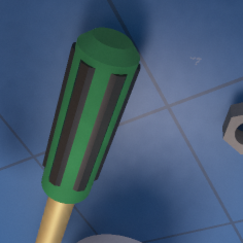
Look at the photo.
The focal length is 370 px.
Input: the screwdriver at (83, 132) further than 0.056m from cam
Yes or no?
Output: Yes.
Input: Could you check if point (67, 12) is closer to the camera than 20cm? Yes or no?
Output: Yes.
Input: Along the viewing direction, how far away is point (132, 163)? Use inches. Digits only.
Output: 4.8
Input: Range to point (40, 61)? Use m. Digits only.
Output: 0.109
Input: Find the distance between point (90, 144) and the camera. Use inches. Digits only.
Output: 4.0
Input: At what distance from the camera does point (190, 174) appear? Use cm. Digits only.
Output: 12.1
